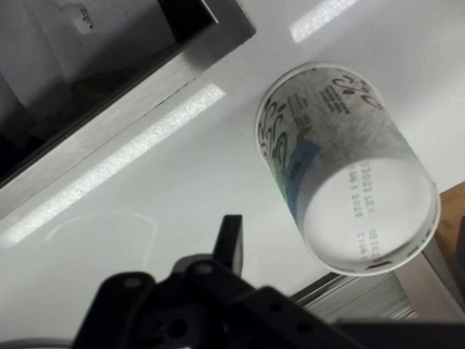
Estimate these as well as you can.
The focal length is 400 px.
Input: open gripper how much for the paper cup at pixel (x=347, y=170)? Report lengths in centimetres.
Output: Best guess: 6.2 cm.
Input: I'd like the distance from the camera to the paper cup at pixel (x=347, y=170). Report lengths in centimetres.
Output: I'd estimate 15.8 cm.
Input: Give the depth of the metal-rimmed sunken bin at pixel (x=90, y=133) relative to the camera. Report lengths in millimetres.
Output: Approximately 255 mm.
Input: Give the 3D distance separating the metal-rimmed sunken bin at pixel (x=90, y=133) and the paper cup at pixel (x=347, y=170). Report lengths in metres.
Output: 0.177 m or so.
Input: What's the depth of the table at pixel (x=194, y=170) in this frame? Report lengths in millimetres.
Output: Estimated at 276 mm.
